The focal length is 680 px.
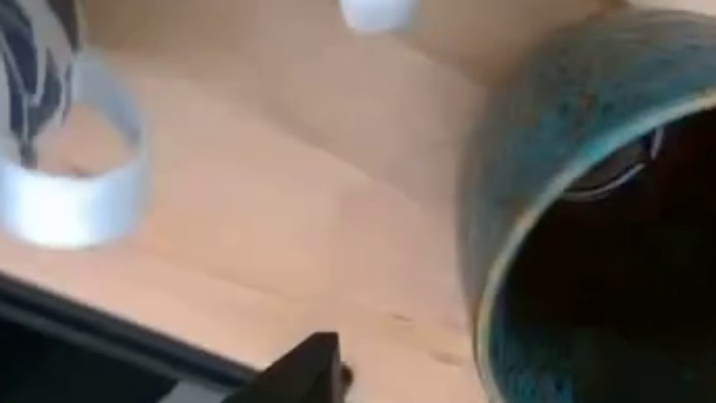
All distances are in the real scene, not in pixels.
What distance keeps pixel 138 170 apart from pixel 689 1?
0.561 ft

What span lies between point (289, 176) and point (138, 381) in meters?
0.115

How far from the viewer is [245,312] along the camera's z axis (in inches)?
10.62

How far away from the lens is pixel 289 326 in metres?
0.273

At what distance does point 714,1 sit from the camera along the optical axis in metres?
0.210

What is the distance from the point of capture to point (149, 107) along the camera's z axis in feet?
0.754

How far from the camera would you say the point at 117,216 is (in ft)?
0.502

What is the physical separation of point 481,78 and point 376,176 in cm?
4.9

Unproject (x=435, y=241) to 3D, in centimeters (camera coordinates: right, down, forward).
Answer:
(2.9, 1.5, 25.3)

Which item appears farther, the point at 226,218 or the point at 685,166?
the point at 226,218

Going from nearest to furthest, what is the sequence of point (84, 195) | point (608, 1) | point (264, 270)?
point (84, 195)
point (608, 1)
point (264, 270)

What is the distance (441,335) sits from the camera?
273 millimetres

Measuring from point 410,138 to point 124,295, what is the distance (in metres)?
0.127

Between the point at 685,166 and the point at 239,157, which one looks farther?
the point at 239,157

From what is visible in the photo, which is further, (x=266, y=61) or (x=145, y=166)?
(x=266, y=61)

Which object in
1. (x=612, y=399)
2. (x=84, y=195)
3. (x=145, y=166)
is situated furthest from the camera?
(x=145, y=166)

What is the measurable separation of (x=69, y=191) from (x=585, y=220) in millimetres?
160

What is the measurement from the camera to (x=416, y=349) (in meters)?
0.277

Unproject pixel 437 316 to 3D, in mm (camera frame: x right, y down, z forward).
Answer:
(32, 46, 269)

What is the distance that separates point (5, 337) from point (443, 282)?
0.175 meters

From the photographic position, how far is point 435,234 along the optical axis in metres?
0.251

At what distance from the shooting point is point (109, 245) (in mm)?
256

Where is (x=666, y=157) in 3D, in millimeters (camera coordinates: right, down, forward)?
(101, -14, 218)
